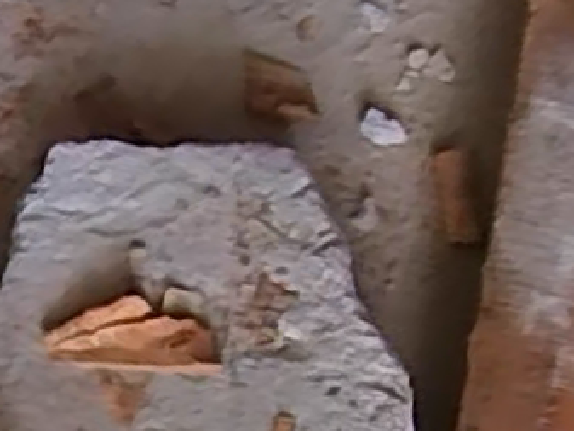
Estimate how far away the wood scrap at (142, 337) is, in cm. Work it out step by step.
Edge pixels: (43, 338), (220, 353)
True size ≈ 6.1 cm
Size in pixels = √((220 - 43)² + (353 - 338)²) = 178 px
Focal length ≈ 1150 px
Distance from the camera = focal length · true size / size in pixels = 1150 · 6.1 / 178 = 39.4 cm
